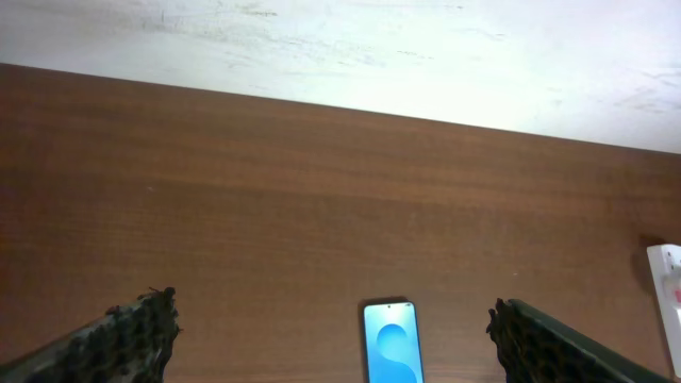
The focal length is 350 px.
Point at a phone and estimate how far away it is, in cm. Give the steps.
Location: (388, 318)
Edges: (365, 345), (418, 342)
Size in pixels = sqrt((418 - 365)^2 + (345 - 342)^2) = 53 px
True size: about 7.4 cm
Distance from the camera = focal length * true size / size in pixels = 350 * 7.4 / 53 = 48.9 cm
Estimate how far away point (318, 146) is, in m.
0.54
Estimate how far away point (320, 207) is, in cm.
51.1
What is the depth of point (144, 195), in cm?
46.7
